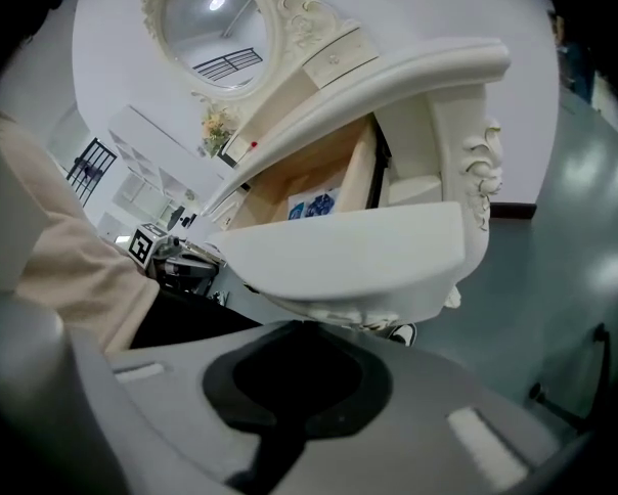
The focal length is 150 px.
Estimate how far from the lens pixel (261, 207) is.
37.7 centimeters
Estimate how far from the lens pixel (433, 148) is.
12.7 centimeters
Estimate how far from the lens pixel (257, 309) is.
124.1 centimeters
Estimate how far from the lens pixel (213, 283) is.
204.8 centimeters
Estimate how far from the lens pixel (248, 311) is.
128.6 centimeters
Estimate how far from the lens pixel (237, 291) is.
153.9 centimeters
